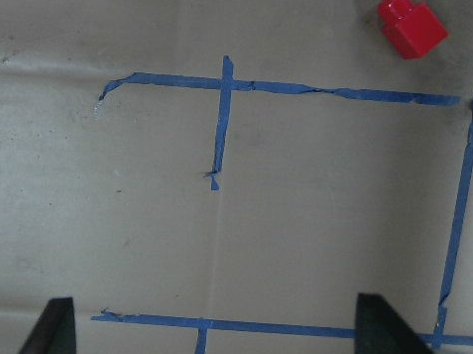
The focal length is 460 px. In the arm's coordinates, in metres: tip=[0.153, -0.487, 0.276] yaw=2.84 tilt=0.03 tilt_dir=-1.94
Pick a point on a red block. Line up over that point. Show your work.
Red block: at (413, 30)
Spot straight below the gripper: (191, 176)
Error right in the image ≈ 0.191 m
Error up in the image ≈ 0.130 m
Image right, in the arm's axes = (cos(yaw), sin(yaw)) = (cos(2.84), sin(2.84)) = (-0.955, 0.297)
Image up, in the arm's axes = (-sin(yaw), cos(yaw)) = (-0.297, -0.955)
Move = error right × image right + error up × image up = 0.191 × (-0.955, 0.297) + 0.130 × (-0.297, -0.955) = (-0.221, -0.067) m
New position = tip + move = (0.153, -0.487) + (-0.221, -0.067) = (-0.068, -0.554) m
Distance to move = √((-0.221)² + (-0.067)²) = 0.231 m
Lined up before moving (within 0.02 m)? 0.231 ≥ 0.02, so no
